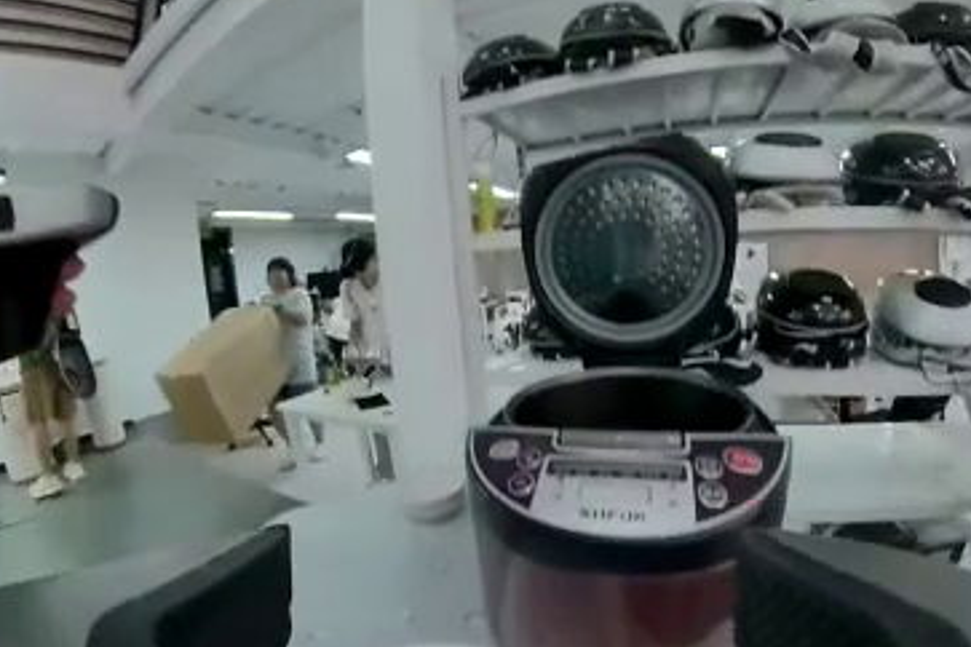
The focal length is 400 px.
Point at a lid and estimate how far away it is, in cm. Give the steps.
Location: (629, 231)
Opposite edges: (531, 275), (735, 234)
Apparent size = √((735 - 531)² + (275 - 234)²) = 208 px
Actual size ≈ 26.1 cm
Distance = focal length · actual size / apparent size = 400 · 26.1 / 208 = 50.2 cm
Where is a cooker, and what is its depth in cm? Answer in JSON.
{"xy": [624, 479], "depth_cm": 21.9}
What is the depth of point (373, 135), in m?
1.182
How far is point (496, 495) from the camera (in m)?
0.234
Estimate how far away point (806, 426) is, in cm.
143.8
